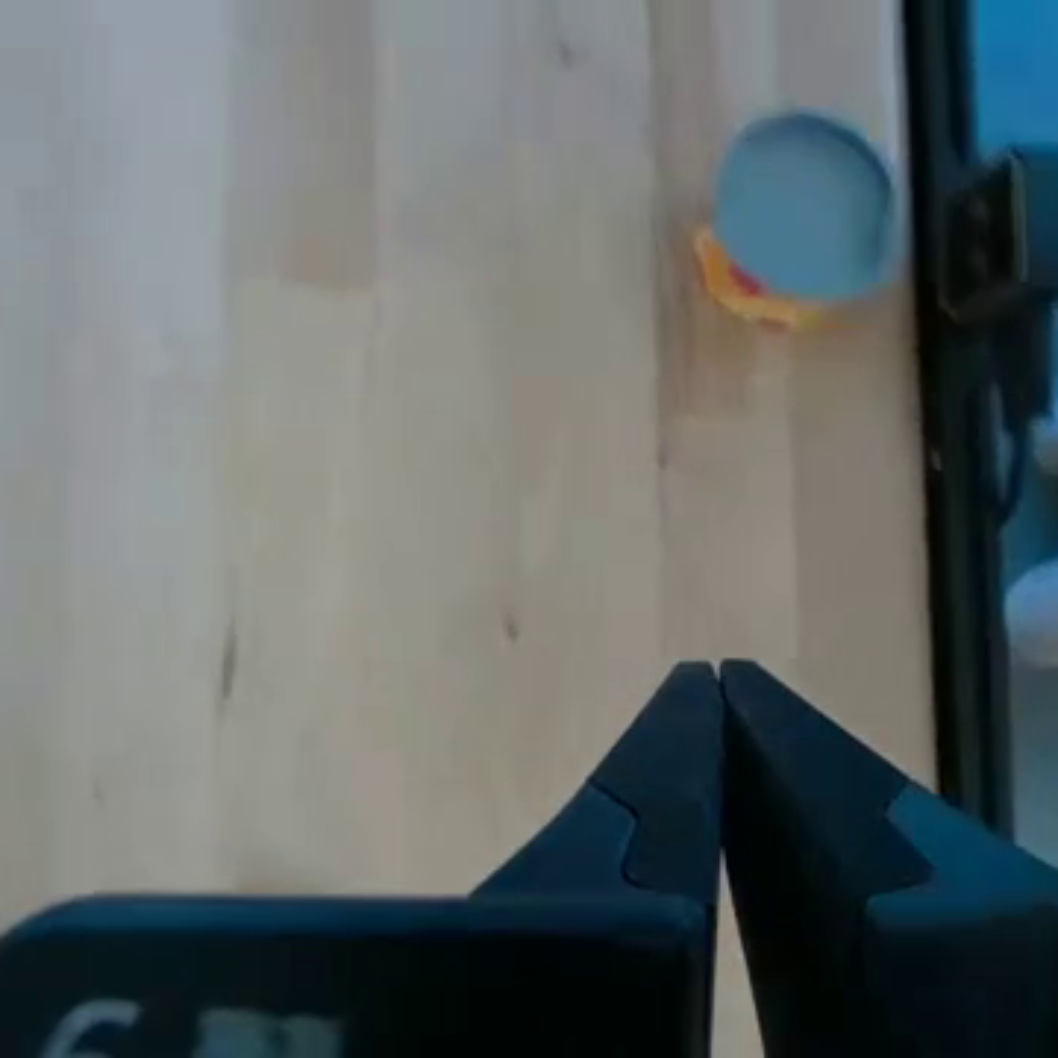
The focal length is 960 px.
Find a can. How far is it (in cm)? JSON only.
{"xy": [800, 216], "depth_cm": 31.0}
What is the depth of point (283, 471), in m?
0.304
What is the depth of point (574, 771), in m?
0.313
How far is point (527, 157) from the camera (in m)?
0.326
